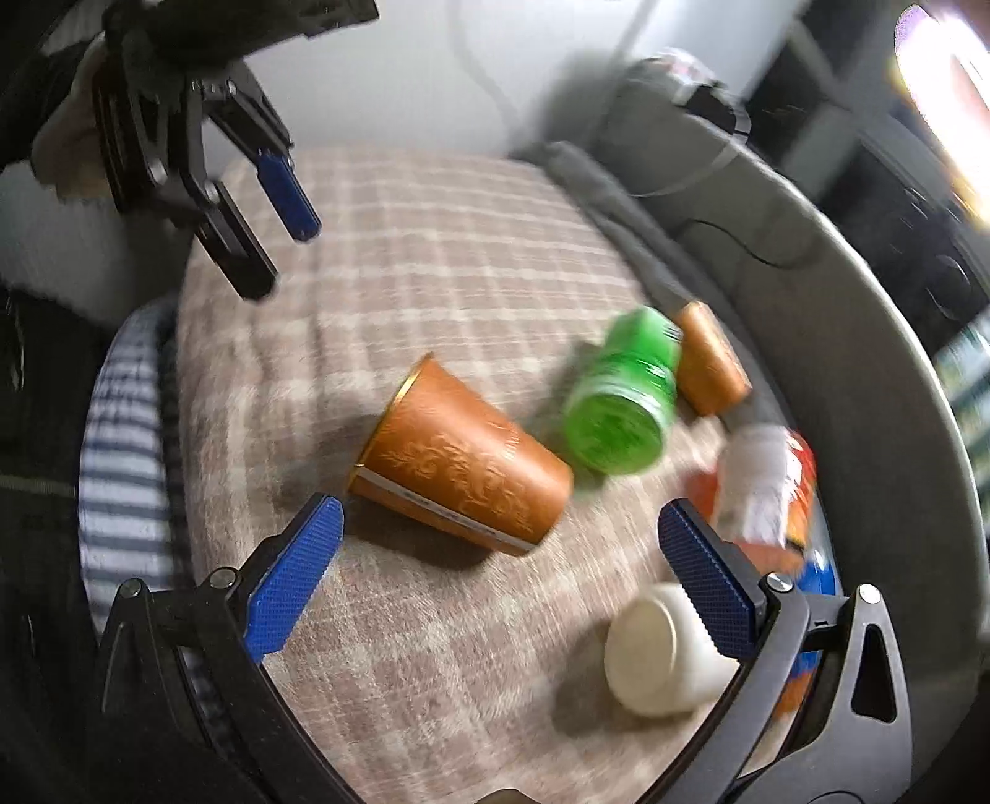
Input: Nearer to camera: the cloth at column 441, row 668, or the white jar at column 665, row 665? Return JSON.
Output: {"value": "white jar"}
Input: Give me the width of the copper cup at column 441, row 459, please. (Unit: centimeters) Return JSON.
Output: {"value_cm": 5.5}
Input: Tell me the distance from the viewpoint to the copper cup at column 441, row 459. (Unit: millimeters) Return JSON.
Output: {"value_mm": 141}
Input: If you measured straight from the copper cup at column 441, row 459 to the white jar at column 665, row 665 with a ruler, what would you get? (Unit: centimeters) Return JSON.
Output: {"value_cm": 13.3}
